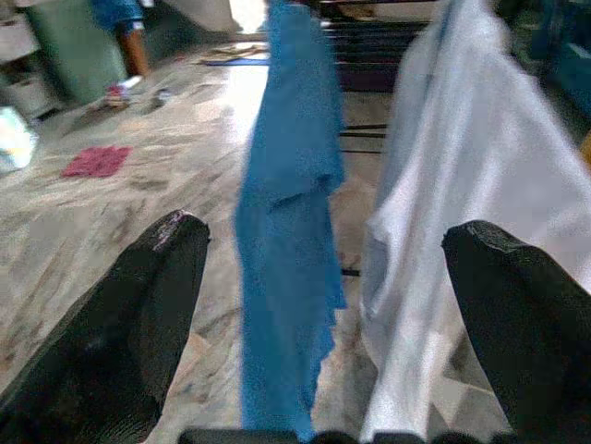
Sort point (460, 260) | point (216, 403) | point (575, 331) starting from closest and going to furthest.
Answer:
point (575, 331) → point (460, 260) → point (216, 403)

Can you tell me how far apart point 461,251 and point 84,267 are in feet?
4.15

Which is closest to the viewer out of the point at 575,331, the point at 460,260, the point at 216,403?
the point at 575,331

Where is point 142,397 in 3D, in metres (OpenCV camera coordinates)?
(-0.027, 0.032, 0.066)

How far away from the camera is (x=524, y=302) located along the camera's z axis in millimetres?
70

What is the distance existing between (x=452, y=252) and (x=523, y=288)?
0.03 m

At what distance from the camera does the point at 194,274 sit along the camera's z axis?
0.10 meters

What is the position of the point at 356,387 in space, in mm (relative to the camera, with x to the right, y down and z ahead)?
(135, 371, 827)

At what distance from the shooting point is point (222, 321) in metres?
0.97

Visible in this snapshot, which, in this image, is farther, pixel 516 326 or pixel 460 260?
pixel 460 260

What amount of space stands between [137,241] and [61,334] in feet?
0.10

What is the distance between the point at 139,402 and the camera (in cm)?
6.6

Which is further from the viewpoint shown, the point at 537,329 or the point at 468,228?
the point at 468,228

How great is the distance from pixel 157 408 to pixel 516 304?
7.2cm

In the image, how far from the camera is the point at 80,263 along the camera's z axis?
1.16 m

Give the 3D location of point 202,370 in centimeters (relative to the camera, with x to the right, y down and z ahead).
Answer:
(-21.9, 35.6, 88.0)

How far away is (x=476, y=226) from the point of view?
0.311 feet

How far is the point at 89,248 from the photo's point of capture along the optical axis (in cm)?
121.2

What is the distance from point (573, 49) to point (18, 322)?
153.2 cm

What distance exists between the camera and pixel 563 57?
856 millimetres

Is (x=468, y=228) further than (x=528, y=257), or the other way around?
(x=468, y=228)

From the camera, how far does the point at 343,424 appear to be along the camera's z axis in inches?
30.55

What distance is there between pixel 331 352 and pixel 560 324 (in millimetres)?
878
